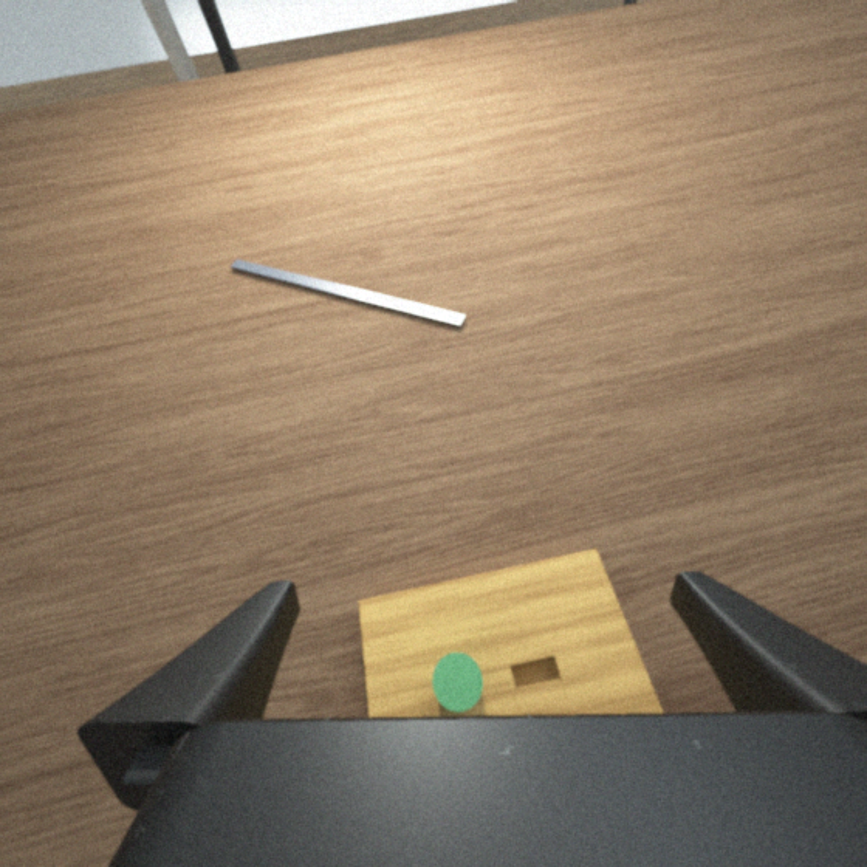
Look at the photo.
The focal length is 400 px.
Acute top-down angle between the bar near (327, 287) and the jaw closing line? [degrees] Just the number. 24
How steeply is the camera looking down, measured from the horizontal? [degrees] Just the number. 59
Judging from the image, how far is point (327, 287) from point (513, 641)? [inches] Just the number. 10.9
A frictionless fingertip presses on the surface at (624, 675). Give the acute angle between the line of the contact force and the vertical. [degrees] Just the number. 0
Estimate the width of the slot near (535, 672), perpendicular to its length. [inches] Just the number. 0.3
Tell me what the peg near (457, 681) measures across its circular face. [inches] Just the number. 0.7
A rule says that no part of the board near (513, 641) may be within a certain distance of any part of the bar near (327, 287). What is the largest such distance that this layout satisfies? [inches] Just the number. 6.7
